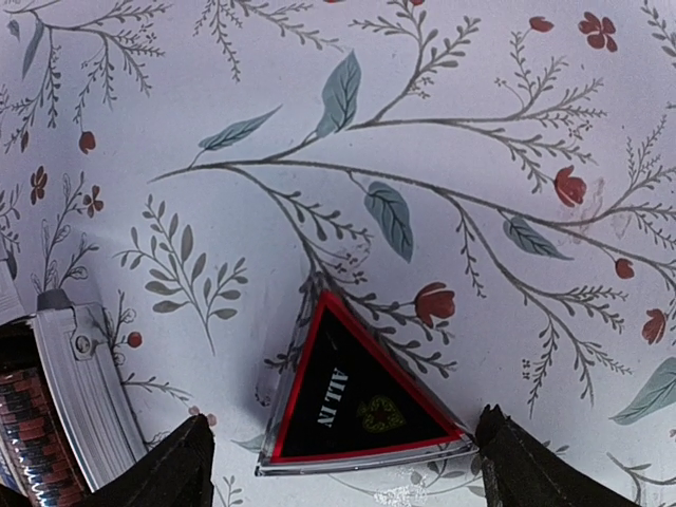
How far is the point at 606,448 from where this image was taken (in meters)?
0.09

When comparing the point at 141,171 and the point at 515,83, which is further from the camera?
the point at 141,171

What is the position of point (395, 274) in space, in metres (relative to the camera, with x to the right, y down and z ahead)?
(0.015, 0.006, 0.099)

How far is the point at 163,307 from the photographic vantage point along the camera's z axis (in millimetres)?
112

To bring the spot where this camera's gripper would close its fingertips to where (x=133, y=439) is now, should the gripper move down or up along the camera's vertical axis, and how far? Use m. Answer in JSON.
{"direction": "down", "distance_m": 0.020}

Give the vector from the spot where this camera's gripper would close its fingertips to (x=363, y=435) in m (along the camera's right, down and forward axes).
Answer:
(0.006, 0.003, 0.006)

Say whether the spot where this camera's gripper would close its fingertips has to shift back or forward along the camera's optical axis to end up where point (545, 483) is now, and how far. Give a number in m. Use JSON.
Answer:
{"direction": "back", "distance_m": 0.039}

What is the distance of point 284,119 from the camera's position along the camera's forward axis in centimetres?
10.4

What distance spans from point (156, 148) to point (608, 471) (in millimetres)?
197

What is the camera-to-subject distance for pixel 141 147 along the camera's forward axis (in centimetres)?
11.3

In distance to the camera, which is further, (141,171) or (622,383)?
(141,171)

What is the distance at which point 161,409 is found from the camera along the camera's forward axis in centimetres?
11.3

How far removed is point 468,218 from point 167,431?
12.7 cm

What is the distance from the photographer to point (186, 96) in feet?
0.36

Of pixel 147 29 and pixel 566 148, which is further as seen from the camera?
pixel 147 29

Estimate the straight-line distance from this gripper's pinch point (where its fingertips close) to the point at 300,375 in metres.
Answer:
0.02

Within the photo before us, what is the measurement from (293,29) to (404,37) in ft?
0.12

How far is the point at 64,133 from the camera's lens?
12.1 cm

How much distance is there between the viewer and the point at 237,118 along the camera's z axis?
0.11 metres

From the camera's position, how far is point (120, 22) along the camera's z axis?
11.6cm

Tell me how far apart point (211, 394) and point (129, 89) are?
4.63 inches

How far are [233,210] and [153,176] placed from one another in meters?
0.04

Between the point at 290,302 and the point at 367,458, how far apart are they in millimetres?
55

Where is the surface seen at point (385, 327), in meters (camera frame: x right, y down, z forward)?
(0.013, 0.021, 0.099)

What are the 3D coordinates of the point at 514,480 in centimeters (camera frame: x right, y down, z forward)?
(4.3, 5.6, 6.9)
